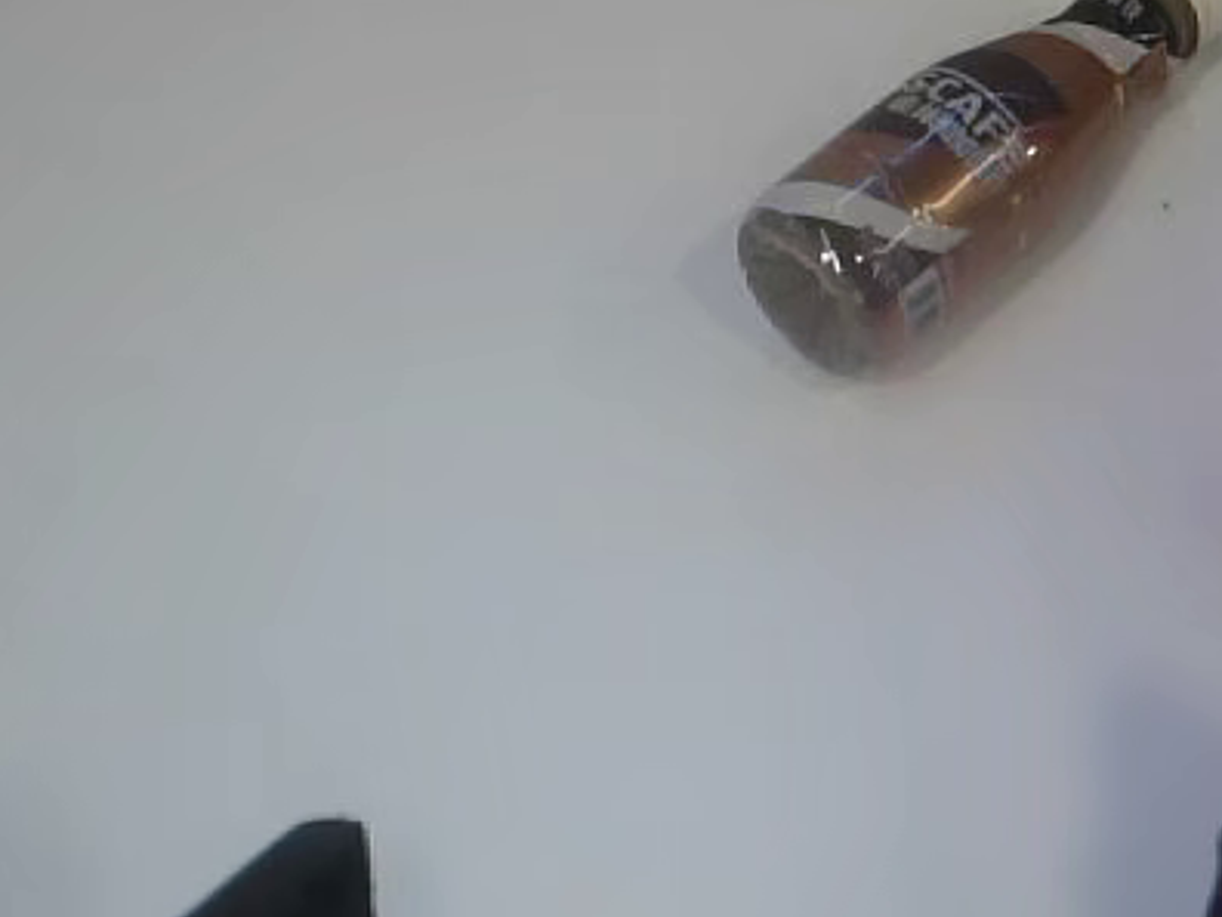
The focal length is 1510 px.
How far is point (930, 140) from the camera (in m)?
0.40
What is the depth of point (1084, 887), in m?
0.37
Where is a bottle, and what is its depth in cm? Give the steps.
Pixel: (868, 251)
Edges: (932, 65), (1056, 223)
Span in pixels = sqrt((1056 - 932)^2 + (223 - 65)^2) = 201 px
Physical span ≈ 5.5 cm
Distance = focal length * physical span / span in pixels = 1510 * 5.5 / 201 = 41.3 cm
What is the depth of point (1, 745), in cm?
41.9
